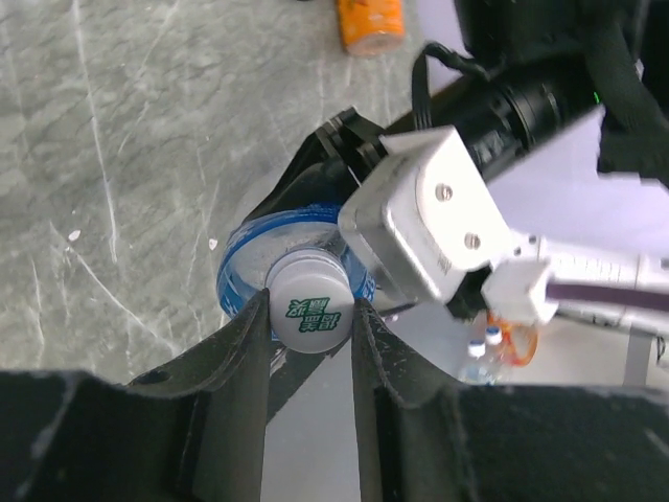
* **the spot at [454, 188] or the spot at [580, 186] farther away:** The spot at [580, 186]
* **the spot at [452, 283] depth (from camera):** 0.131 meters
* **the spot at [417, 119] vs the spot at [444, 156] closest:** The spot at [444, 156]
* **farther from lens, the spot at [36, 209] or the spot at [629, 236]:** The spot at [629, 236]
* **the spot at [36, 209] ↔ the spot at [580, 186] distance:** 0.654 meters
